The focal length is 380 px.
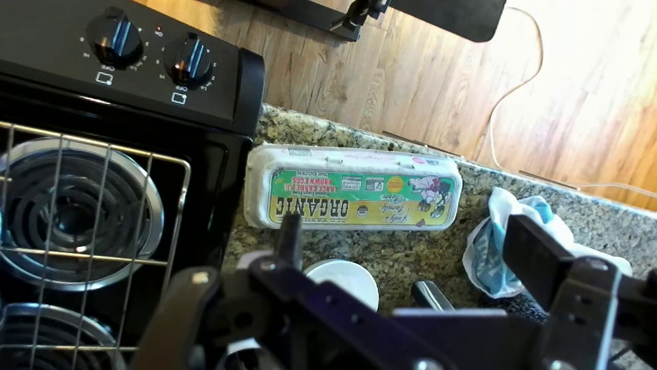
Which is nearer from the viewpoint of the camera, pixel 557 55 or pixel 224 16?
pixel 224 16

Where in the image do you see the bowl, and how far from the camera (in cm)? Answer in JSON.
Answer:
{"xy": [354, 282], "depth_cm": 52.5}

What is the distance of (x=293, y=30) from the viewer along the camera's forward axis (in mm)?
1268

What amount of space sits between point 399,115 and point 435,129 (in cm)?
17.2

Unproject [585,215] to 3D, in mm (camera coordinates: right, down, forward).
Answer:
(473, 55, 700)

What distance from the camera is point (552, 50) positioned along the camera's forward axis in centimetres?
158.6

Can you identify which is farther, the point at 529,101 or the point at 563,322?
the point at 529,101

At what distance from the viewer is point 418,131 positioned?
151.2 centimetres

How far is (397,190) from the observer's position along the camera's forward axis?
48.7 centimetres

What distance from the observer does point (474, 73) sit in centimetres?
151.4

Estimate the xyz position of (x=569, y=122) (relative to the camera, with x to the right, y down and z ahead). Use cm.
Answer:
(108.2, -28.6, 171.0)

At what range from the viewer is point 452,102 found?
59.82 inches

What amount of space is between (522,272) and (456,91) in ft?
4.891

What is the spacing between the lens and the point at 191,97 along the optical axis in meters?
0.436

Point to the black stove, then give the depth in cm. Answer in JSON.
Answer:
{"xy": [211, 169], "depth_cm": 46.3}

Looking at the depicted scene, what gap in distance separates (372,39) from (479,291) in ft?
3.273

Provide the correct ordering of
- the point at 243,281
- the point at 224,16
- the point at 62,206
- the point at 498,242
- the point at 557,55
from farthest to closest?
1. the point at 557,55
2. the point at 224,16
3. the point at 498,242
4. the point at 62,206
5. the point at 243,281

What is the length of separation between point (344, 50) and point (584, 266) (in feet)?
4.349

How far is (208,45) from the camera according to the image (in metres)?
0.456
